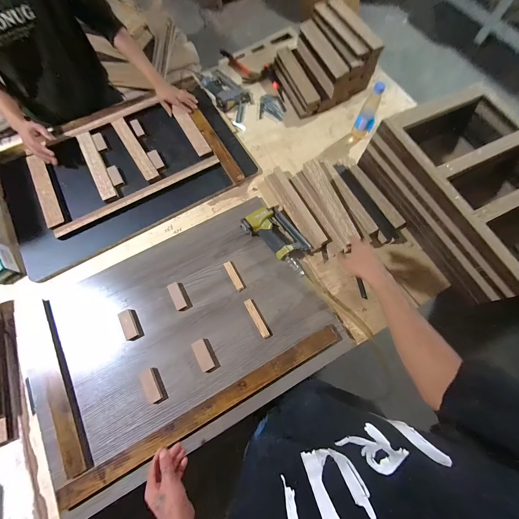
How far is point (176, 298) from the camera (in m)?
0.69
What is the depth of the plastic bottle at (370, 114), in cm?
84.5
